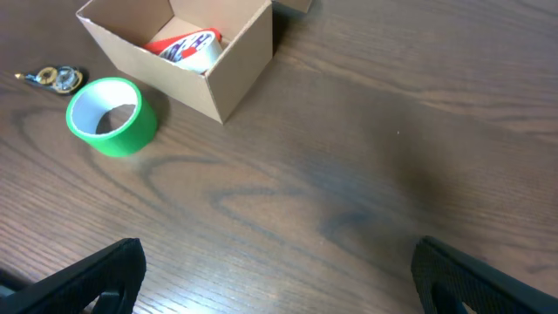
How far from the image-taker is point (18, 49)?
435mm

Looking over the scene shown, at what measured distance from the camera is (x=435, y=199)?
1.108ft

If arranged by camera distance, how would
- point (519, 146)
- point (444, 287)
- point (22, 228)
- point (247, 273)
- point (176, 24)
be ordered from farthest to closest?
point (176, 24) → point (519, 146) → point (22, 228) → point (247, 273) → point (444, 287)

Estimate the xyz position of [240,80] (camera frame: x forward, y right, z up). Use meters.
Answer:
(0.363, -0.046, 0.096)

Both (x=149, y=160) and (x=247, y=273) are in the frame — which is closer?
(x=247, y=273)

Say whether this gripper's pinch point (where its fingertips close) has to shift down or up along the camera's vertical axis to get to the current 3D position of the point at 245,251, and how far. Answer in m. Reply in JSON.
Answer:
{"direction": "down", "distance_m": 0.072}

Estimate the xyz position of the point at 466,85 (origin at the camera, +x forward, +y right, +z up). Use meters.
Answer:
(0.405, 0.274, 0.102)

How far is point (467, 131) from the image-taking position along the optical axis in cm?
37.5

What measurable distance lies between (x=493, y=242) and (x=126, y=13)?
1.760 ft

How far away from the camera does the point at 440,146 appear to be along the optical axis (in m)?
0.37

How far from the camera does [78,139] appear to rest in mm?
373

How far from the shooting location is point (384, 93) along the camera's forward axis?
39.9cm

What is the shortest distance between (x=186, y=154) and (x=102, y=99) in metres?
0.13

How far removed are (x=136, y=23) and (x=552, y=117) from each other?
0.59 meters

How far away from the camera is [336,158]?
36.0 cm

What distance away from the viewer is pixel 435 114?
1.263 feet

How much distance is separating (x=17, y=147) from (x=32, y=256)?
15.0cm

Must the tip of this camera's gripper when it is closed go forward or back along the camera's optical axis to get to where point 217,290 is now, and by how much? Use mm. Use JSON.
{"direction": "forward", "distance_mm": 205}

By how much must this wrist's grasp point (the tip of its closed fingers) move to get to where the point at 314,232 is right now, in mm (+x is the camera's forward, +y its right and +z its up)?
(229, 44, -53)

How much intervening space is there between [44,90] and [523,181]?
0.66 m

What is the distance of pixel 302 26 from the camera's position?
45.2cm

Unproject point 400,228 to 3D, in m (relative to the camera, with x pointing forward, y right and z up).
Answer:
(0.325, 0.143, -0.083)

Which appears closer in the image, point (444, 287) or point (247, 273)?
point (444, 287)

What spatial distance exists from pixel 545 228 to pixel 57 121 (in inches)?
24.65

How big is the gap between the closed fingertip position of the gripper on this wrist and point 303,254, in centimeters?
23.4

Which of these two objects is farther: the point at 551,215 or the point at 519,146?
the point at 519,146

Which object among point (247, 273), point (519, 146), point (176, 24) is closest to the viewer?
point (247, 273)
